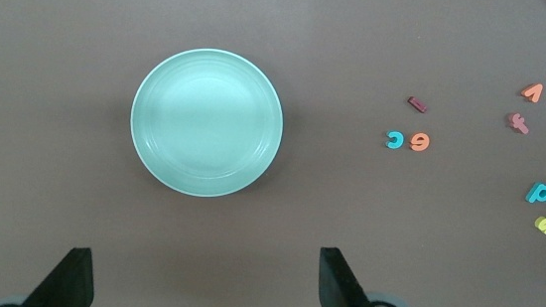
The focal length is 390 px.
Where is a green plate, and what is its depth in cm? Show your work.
Pixel: (206, 120)
Opposite edges: (131, 122), (282, 122)
Apparent size = 282 - 131 = 151 px
Real size ≈ 19.7 cm
Distance = focal length × real size / apparent size = 390 × 19.7 / 151 = 50.9 cm
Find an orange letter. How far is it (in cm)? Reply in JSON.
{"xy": [419, 143], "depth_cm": 52.9}
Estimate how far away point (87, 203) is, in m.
0.545
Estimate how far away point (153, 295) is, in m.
0.572
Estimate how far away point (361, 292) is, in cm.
11.6
